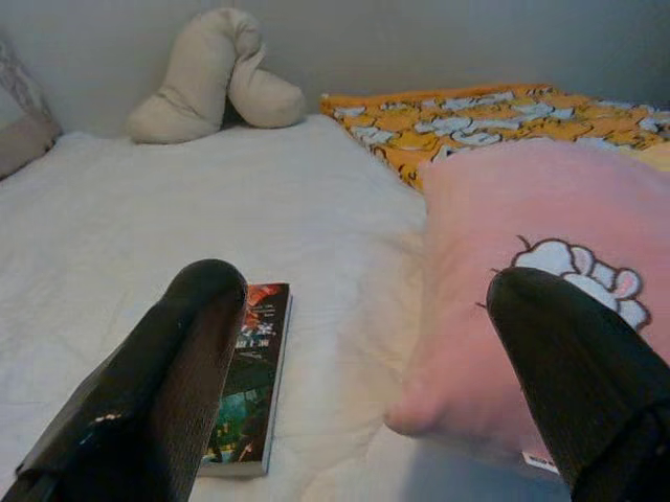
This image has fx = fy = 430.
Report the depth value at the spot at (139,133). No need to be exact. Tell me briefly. Close to 1088mm.
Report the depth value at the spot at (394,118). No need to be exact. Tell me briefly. Close to 1113mm.
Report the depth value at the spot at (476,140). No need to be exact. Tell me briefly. Close to 893mm.
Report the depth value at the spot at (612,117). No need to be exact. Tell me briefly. Close to 981mm.
